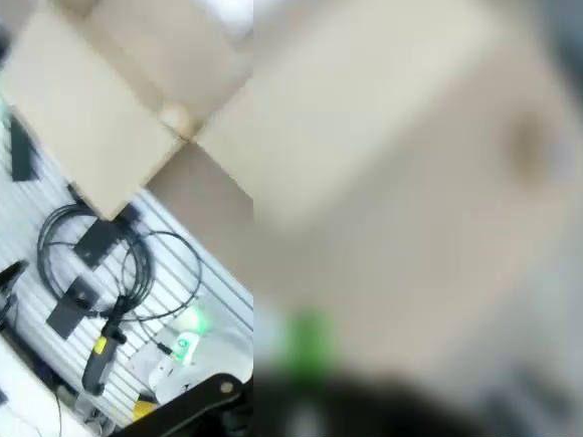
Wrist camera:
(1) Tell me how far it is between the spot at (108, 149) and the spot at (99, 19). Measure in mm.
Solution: 214
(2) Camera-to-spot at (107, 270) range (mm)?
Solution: 594
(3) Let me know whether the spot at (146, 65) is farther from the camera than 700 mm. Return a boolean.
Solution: False
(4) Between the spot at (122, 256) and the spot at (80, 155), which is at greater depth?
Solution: spot at (122, 256)
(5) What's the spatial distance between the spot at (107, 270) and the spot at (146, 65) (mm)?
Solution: 381
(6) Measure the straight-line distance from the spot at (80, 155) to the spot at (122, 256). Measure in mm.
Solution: 308
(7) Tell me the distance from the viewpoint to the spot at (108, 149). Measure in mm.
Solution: 325
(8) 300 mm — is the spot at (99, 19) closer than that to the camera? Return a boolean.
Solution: False
